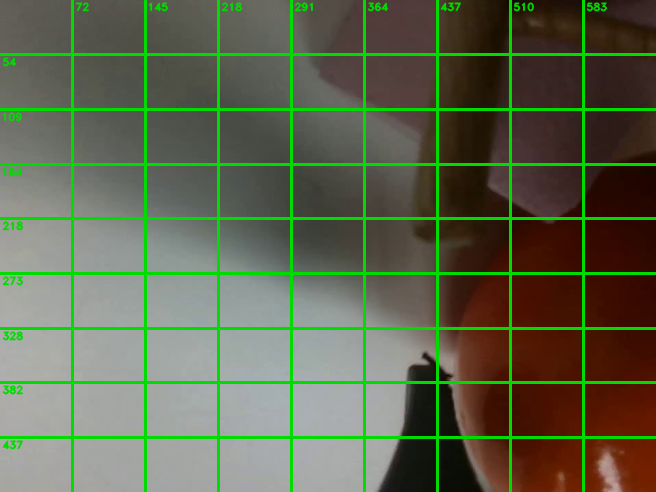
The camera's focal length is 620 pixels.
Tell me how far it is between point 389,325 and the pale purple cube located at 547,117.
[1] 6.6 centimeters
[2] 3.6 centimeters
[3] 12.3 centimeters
[1]
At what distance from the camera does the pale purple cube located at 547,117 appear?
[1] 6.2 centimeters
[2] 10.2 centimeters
[2]
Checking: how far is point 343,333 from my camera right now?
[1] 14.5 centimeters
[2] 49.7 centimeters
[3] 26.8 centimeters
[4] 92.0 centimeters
[1]
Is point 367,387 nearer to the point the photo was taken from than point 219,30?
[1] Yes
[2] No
[2]
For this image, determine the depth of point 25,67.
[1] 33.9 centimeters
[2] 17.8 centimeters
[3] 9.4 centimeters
[3]
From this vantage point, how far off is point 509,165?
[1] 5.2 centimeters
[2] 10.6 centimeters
[2]
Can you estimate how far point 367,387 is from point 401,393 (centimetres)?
1.2 centimeters
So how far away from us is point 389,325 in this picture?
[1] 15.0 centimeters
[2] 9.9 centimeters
[1]
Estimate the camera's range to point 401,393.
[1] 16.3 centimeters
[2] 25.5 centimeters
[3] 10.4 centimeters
[1]
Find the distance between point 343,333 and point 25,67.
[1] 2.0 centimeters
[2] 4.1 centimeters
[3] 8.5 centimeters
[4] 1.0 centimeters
[3]
